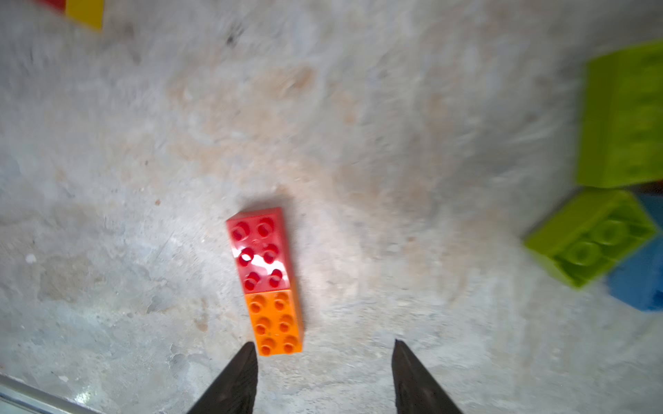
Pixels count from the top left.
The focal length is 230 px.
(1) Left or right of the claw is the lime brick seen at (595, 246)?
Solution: That's right.
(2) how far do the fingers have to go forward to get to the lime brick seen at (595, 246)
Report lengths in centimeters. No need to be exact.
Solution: Still 5 centimeters.
